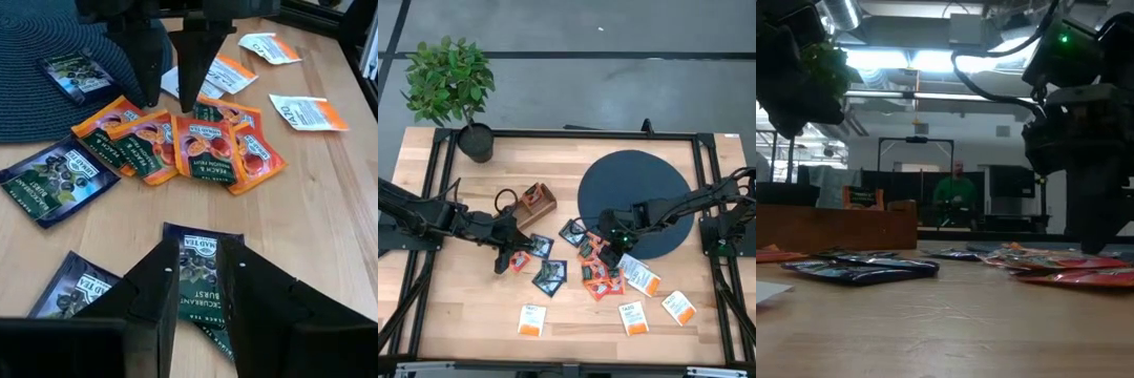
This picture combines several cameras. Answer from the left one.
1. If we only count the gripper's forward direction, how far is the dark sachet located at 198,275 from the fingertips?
108 millimeters.
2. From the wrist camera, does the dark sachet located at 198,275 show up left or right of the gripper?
Right.
